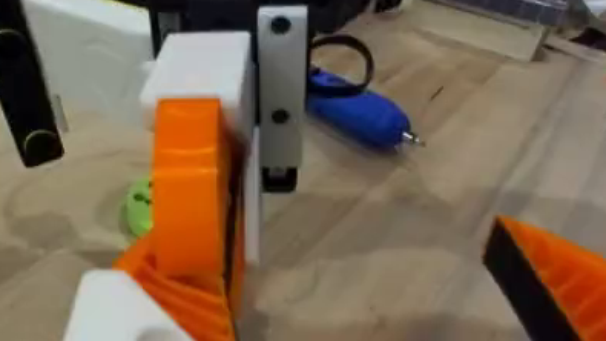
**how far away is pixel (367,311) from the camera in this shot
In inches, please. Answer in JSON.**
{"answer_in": 15.3}

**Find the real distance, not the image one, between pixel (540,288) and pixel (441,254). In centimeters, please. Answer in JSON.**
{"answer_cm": 31.2}

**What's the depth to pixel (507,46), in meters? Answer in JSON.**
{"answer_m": 0.831}

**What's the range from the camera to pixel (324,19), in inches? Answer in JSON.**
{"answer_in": 31.4}

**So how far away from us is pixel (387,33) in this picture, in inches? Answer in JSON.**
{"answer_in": 33.7}

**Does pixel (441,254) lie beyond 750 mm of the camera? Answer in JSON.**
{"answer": false}

